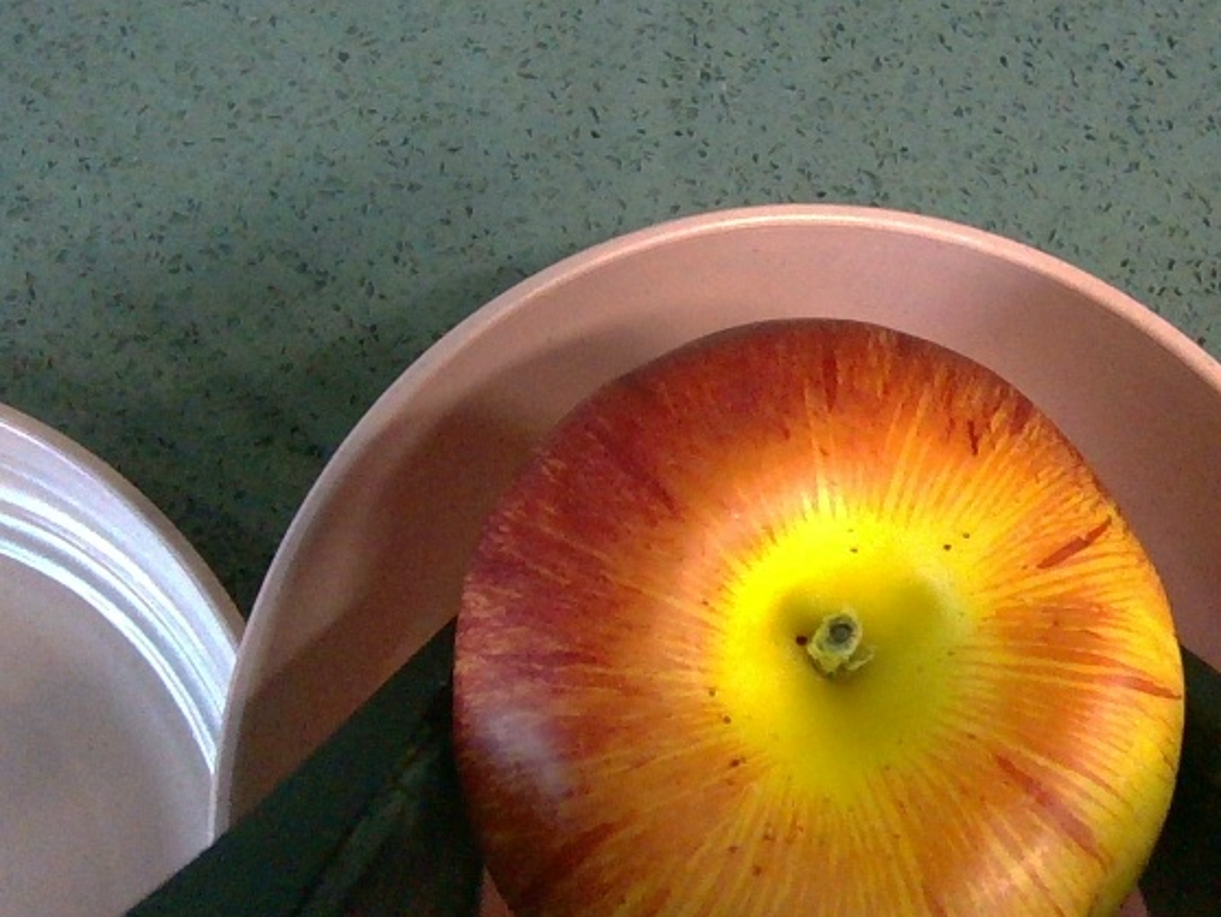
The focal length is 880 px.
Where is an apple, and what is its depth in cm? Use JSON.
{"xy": [819, 668], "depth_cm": 7.1}
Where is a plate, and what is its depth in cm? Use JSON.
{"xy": [119, 627], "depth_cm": 13.7}
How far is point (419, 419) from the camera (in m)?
0.105
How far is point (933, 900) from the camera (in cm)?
6.2
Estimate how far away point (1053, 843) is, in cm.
6.4
